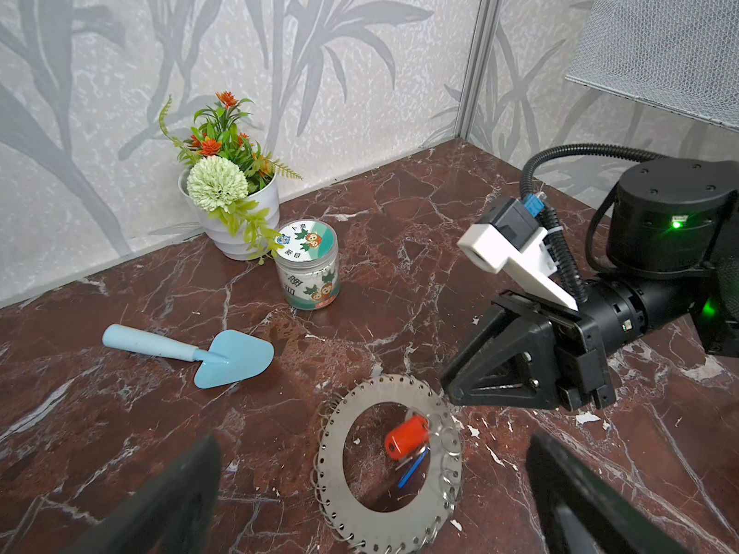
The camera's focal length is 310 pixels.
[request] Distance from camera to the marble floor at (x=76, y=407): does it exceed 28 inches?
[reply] No
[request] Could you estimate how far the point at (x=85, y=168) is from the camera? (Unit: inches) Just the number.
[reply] 17.2
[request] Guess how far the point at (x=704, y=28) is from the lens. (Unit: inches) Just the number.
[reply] 17.6
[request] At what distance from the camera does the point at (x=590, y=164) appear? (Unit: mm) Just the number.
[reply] 656
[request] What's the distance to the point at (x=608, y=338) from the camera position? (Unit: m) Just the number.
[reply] 0.223
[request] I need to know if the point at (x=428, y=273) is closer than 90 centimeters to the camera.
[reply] Yes
